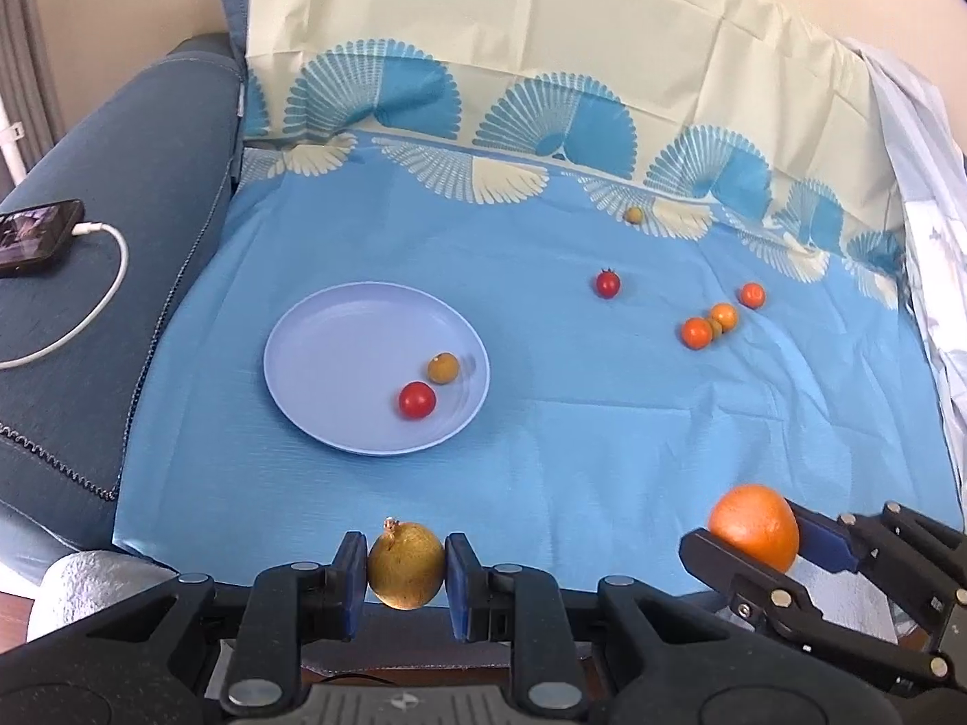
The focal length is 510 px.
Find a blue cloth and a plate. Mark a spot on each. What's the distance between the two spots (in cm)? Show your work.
Blue cloth: pixel (603, 444), depth ≈ 42.7 cm
Plate: pixel (344, 351), depth ≈ 44.2 cm
Offset in the image plane ≈ 24.1 cm
Depth offset = 44.2 − 42.7 = 1.5 cm
Straight-line distance = √(offset in the image plane² + depth offset²) = √(24.1² + 1.5²) = 24.1 cm
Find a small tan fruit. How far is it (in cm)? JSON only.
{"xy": [405, 568], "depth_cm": 12.8}
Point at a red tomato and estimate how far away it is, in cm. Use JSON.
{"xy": [416, 398], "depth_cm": 40.4}
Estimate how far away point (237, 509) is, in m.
0.347
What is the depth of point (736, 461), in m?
0.427
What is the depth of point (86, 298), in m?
0.287
